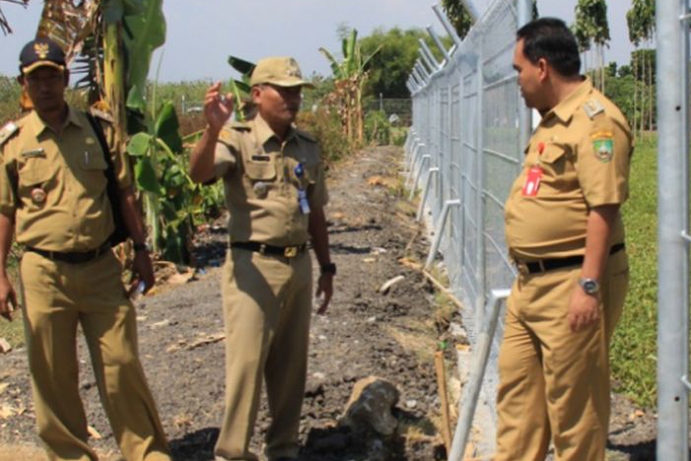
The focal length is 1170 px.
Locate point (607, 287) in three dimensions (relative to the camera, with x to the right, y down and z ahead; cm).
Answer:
(97, 21, 434)

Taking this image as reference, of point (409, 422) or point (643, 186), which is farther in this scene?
point (643, 186)

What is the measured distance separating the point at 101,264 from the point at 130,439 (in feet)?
2.82

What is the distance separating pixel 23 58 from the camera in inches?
199

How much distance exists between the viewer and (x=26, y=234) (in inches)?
204

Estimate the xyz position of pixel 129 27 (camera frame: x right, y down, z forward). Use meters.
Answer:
(-1.73, -1.62, 9.45)

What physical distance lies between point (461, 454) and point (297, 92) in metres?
1.76

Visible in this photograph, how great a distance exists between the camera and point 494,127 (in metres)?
6.68

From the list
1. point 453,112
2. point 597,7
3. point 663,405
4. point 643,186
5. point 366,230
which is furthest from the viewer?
point 597,7

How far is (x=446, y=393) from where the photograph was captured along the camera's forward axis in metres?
5.82

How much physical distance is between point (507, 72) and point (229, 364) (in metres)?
1.99

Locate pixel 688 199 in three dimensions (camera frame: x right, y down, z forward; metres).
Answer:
(0.73, -0.07, 2.51)

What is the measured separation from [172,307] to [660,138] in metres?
7.11

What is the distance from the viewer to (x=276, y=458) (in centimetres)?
557

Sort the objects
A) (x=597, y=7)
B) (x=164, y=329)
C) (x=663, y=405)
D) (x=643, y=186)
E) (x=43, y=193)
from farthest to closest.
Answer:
1. (x=597, y=7)
2. (x=643, y=186)
3. (x=164, y=329)
4. (x=43, y=193)
5. (x=663, y=405)

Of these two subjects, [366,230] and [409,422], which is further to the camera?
[366,230]

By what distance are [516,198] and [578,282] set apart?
430 mm

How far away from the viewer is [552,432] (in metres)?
4.51

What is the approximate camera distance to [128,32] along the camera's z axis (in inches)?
373

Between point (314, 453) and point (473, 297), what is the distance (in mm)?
2743

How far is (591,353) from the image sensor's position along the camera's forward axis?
4.30m

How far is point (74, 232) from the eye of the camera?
16.8 feet

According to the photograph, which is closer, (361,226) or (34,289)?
(34,289)
